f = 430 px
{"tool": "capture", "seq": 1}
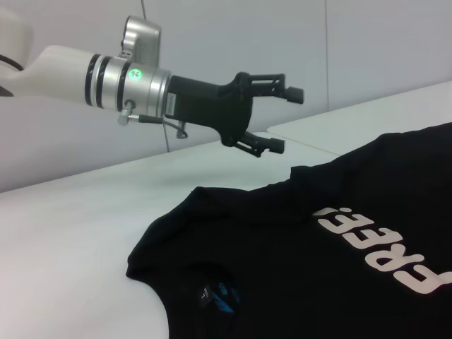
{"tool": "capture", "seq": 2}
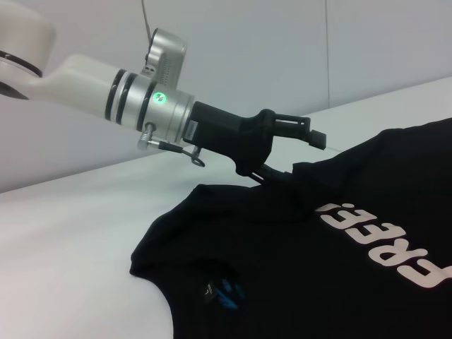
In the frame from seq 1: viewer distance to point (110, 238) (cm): 49.4
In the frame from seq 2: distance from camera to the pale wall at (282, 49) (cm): 87.3
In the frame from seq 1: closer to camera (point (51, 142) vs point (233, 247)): point (233, 247)
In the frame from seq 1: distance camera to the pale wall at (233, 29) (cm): 81.2
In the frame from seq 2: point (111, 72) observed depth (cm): 45.9
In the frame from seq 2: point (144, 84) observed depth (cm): 46.5
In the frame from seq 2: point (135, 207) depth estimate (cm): 56.6
